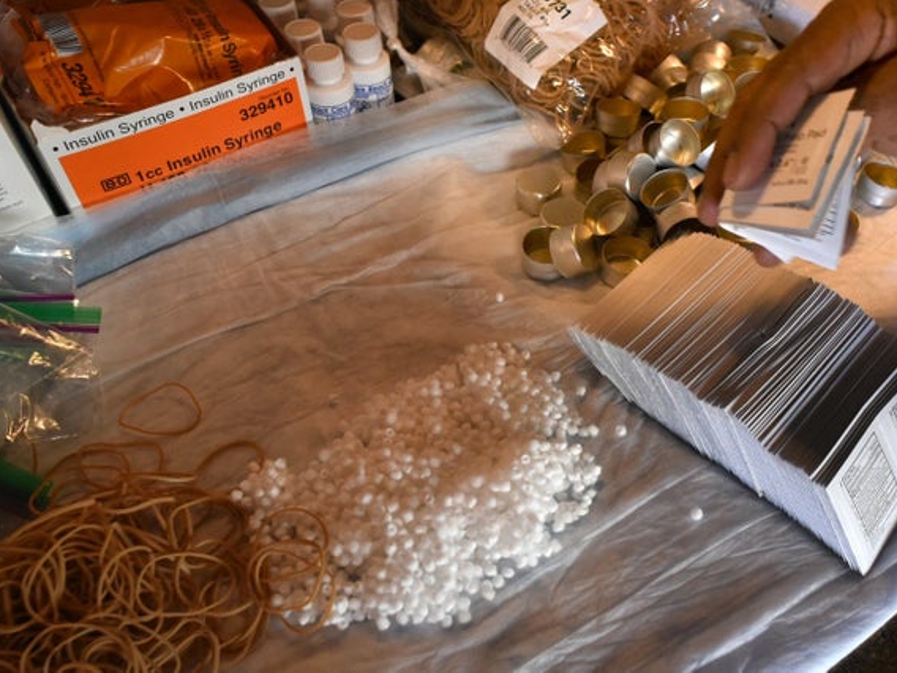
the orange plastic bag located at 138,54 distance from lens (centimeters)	55.3
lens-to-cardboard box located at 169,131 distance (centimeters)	56.7
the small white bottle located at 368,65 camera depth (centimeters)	61.0
